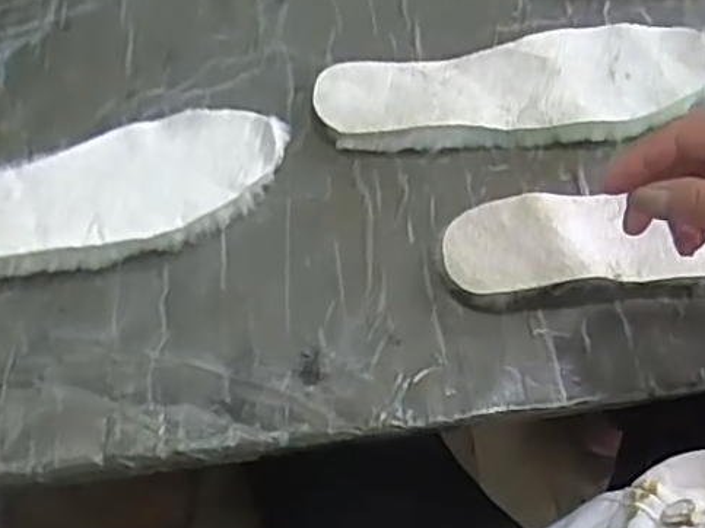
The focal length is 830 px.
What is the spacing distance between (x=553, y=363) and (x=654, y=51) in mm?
255

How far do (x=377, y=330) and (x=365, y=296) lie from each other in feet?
0.076

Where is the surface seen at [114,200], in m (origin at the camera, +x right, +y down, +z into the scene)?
(-0.150, -0.040, 0.564)

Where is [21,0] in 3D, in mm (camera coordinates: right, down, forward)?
(-251, -202, 694)

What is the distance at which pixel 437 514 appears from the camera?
540 millimetres

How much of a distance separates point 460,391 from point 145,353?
0.621 feet

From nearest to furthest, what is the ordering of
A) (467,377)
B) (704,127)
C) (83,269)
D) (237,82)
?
(704,127) < (467,377) < (83,269) < (237,82)

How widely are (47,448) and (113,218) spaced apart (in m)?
0.155

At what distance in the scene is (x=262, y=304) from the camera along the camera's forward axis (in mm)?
526

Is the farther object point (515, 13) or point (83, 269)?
point (515, 13)

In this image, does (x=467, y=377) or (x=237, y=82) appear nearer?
(x=467, y=377)

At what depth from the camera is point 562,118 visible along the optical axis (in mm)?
561

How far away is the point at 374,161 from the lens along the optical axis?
582 mm

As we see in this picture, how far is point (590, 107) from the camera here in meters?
0.571

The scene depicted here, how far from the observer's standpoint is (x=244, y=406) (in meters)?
0.488

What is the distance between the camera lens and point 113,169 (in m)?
0.569

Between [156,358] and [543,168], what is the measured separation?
28.3 cm

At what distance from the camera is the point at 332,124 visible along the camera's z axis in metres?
0.585

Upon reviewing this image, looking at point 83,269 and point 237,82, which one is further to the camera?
point 237,82

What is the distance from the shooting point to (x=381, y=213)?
55.6 cm

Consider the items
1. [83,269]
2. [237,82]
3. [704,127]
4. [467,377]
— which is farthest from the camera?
[237,82]

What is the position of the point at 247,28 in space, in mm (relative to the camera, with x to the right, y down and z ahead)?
(-76, -178, 661)

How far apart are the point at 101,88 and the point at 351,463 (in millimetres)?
328
